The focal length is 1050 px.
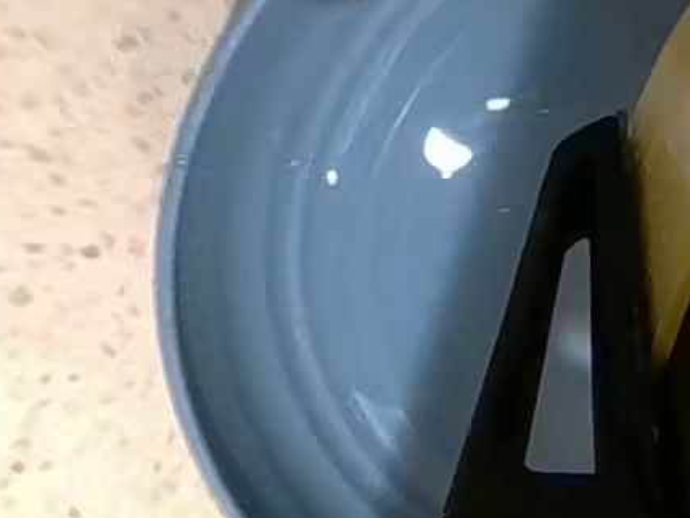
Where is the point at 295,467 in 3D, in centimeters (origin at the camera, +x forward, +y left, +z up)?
(21.8, 0.9, -4.1)

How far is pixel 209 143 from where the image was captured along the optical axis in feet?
0.605

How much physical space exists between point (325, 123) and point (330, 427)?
6.8 cm

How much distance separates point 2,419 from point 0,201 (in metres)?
0.054

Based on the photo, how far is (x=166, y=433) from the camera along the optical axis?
0.777 feet

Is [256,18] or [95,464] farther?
[95,464]

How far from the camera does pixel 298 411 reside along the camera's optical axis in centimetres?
21.9

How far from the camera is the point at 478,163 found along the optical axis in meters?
0.194

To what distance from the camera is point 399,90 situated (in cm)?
18.8

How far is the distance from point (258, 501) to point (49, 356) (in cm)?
5.5

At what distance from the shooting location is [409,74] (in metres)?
0.186

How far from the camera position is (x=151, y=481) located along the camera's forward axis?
245mm

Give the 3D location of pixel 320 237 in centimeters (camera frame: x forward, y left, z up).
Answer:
(20.4, 0.3, 0.5)

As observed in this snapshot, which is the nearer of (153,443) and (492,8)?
(492,8)

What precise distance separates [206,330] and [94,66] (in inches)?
2.02

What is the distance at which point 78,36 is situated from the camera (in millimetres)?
190

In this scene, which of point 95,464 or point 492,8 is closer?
point 492,8
